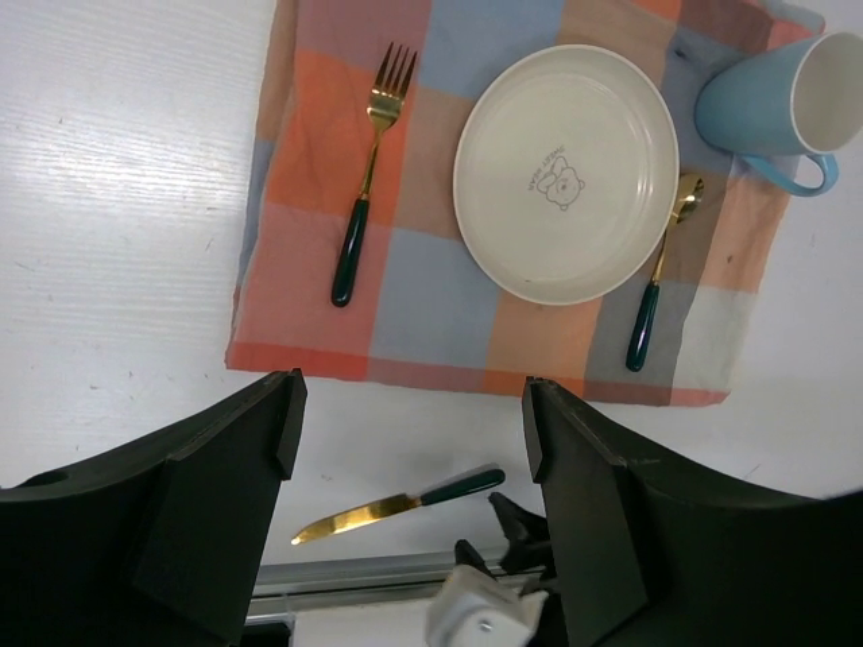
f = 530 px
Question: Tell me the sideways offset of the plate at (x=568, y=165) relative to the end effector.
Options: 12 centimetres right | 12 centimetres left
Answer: 12 centimetres right

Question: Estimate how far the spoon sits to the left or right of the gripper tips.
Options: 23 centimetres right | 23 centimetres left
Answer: 23 centimetres right

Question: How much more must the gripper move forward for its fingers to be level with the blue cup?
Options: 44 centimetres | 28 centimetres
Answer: 28 centimetres

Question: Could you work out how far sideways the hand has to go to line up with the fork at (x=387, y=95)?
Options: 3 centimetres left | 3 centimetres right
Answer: 3 centimetres left

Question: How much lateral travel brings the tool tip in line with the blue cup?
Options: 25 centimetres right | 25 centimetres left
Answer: 25 centimetres right

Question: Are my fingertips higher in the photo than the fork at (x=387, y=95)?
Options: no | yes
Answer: no

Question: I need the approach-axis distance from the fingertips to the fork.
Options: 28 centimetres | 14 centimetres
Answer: 28 centimetres

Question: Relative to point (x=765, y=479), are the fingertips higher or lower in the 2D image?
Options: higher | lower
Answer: higher

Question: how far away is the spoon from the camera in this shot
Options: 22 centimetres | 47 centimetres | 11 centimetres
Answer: 47 centimetres

